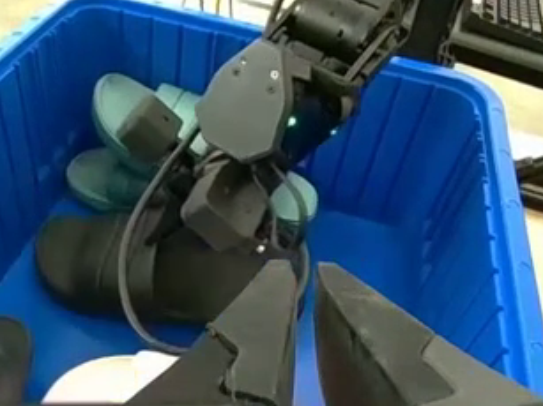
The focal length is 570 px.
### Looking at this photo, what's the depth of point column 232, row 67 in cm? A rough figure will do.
In this image, the depth of point column 232, row 67 is roughly 36 cm.

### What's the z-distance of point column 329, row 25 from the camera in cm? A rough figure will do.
Point column 329, row 25 appears at a camera distance of 38 cm.

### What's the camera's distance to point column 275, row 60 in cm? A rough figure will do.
The distance between the camera and point column 275, row 60 comes out to 35 cm.

